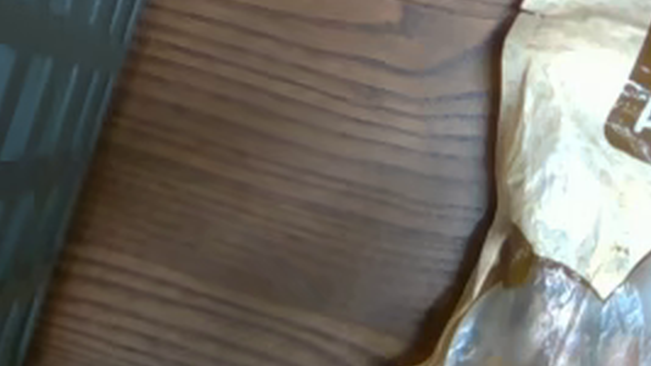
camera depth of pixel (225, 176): 31 cm.
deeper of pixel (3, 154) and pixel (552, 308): Pixel (552, 308).
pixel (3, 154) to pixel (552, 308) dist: 18 cm.
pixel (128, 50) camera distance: 29 cm.
